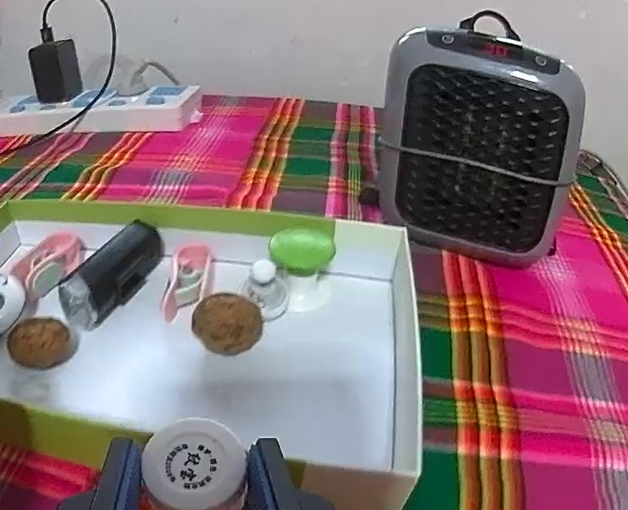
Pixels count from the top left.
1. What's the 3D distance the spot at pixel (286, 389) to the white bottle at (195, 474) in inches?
4.1 inches
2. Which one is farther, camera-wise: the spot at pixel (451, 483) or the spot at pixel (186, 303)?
The spot at pixel (186, 303)
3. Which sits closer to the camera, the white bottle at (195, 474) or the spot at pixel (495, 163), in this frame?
The white bottle at (195, 474)
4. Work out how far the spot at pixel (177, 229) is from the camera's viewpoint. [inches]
10.7 inches
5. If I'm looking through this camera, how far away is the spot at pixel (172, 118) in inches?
17.6 inches
